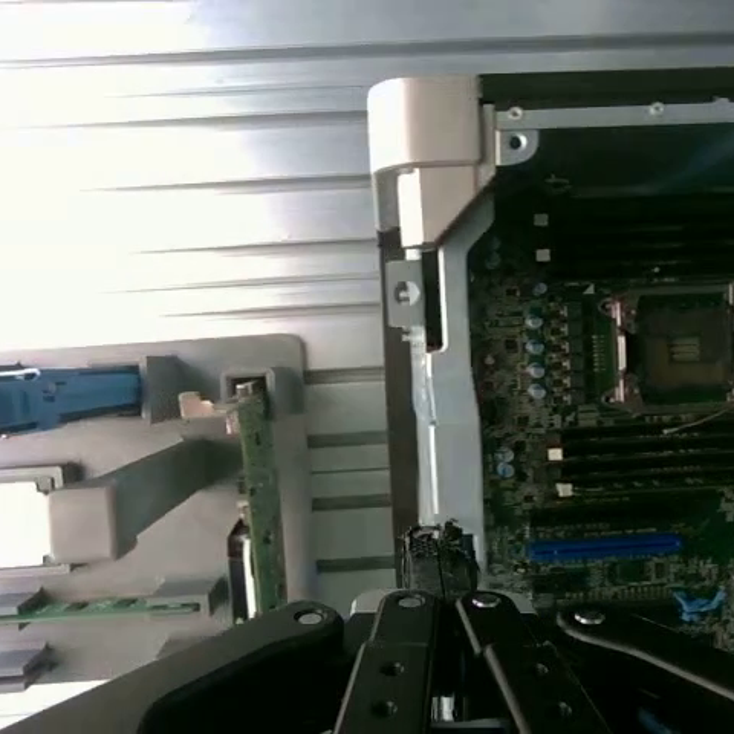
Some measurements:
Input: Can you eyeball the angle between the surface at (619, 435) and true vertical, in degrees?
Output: around 87 degrees
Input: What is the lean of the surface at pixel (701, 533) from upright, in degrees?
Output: around 89 degrees
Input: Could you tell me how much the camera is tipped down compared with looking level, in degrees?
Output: around 86 degrees
